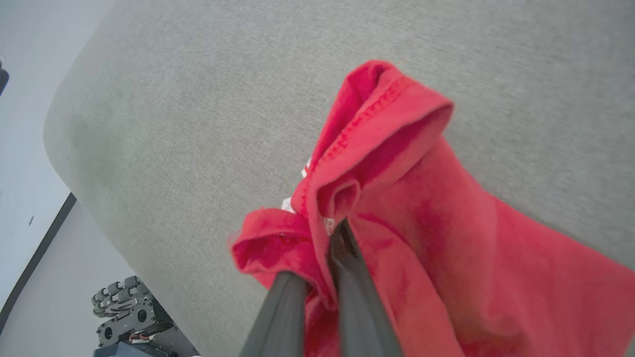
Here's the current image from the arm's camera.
the point at (x=160, y=175) distance from viewpoint (cm): 26.2
depth of the point at (x=273, y=198) (cm): 20.7
line length the point at (x=534, y=100) to the point at (x=130, y=164) (cm): 39.6
